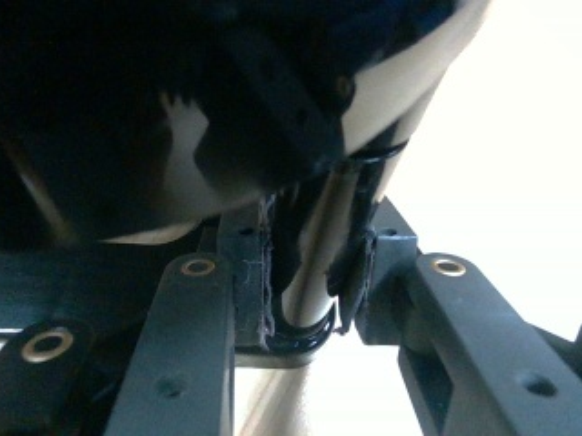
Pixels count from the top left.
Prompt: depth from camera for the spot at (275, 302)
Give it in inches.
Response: 3.7 inches

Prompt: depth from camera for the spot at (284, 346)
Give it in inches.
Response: 4.0 inches

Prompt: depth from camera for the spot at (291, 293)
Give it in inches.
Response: 3.6 inches

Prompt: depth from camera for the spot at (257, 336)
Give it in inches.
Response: 3.5 inches

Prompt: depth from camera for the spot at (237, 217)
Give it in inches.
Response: 3.2 inches

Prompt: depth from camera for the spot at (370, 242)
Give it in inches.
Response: 3.2 inches

